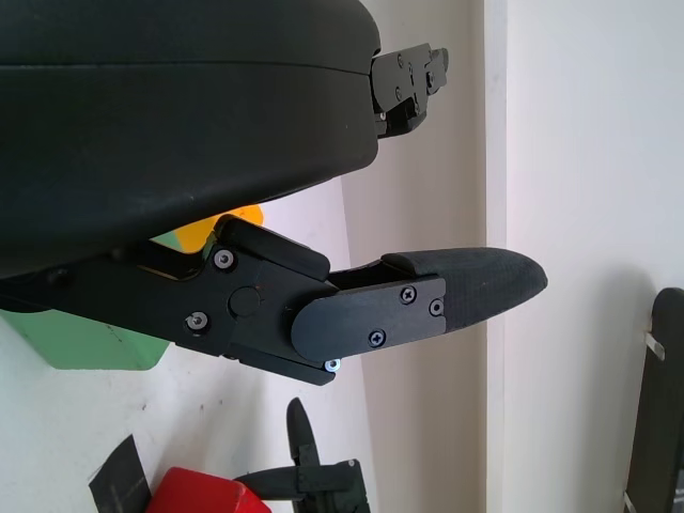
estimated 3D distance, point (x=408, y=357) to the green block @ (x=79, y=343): 54.9 centimetres
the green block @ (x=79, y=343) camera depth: 15.8 centimetres
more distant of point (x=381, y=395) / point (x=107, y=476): point (x=381, y=395)
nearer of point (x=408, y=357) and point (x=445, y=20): point (x=445, y=20)
